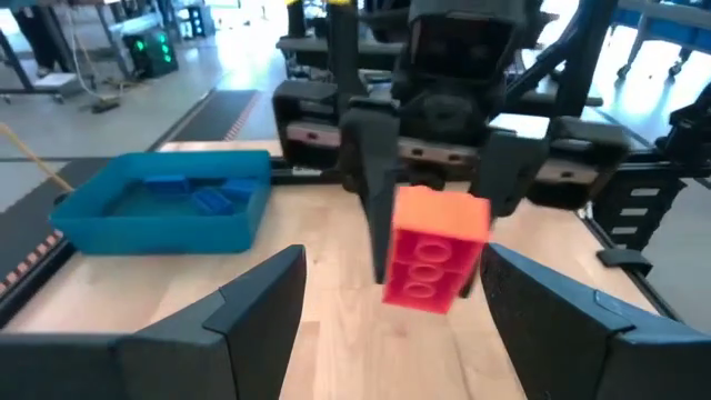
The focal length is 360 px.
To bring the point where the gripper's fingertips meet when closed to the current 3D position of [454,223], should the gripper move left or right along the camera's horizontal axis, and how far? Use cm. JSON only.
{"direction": "right", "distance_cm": 2.2}

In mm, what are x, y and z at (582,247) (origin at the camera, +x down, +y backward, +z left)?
(59, -484, -304)

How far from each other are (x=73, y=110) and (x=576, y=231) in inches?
165.35

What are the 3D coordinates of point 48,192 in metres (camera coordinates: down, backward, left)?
(-0.066, -2.178, 1.898)

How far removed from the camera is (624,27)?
3.589m

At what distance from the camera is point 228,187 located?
0.577 m

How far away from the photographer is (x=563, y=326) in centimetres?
6.8

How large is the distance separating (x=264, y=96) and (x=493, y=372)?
3.570 meters

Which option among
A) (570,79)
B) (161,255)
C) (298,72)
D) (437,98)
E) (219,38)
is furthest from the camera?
(219,38)

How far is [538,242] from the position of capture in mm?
495

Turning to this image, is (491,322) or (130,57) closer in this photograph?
(491,322)

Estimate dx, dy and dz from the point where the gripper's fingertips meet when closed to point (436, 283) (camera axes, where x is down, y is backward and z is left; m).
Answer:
(0.013, -0.034, -0.021)

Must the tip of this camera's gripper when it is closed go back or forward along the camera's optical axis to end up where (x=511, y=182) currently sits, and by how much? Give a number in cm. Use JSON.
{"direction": "forward", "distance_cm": 6.7}

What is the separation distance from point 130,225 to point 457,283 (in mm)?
445

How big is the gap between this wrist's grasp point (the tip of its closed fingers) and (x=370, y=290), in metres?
0.331

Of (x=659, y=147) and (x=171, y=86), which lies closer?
(x=659, y=147)

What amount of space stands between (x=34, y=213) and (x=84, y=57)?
9.335 feet

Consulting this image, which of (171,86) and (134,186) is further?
(171,86)

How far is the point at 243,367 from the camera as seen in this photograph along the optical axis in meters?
0.067

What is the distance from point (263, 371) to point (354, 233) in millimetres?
441

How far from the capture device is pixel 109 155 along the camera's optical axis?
2.571 metres

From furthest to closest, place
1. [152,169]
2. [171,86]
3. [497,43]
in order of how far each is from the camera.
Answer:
[171,86]
[152,169]
[497,43]

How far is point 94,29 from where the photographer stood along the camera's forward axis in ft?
13.258

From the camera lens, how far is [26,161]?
8.231 ft

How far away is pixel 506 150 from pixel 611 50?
188.51 inches

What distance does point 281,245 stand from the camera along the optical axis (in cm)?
50.0

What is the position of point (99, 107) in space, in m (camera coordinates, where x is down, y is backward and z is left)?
(-0.902, -3.333, 2.425)
